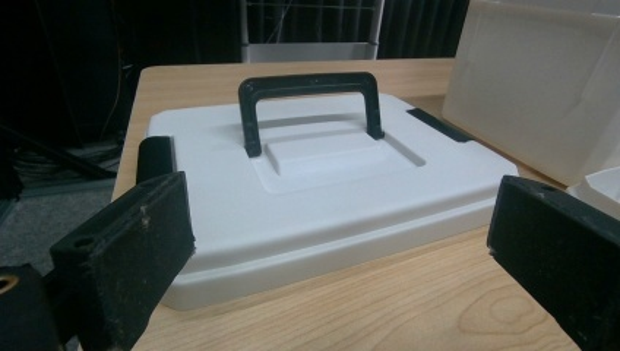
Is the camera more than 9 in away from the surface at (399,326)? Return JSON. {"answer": false}
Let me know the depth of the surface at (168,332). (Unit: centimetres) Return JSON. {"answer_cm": 13.4}
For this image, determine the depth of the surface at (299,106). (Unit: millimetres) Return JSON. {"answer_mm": 289}
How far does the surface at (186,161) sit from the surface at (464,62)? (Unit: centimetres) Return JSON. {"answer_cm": 28.0}
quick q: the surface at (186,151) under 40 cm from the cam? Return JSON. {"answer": true}
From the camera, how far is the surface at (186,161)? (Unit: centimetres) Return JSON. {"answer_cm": 20.0}
